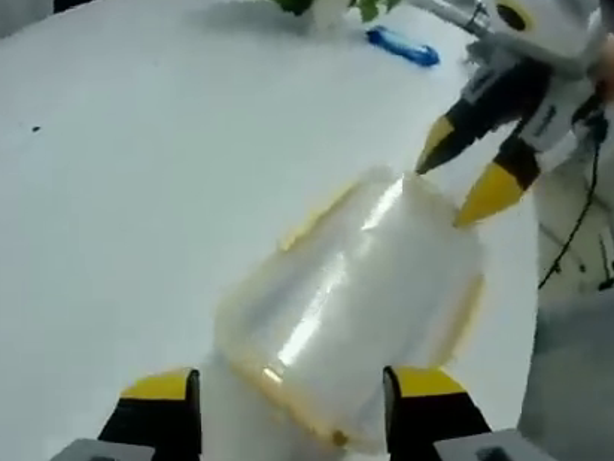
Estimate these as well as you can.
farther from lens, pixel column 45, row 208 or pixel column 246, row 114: pixel column 246, row 114
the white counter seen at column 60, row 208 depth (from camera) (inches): 9
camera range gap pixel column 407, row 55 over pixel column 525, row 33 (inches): 19
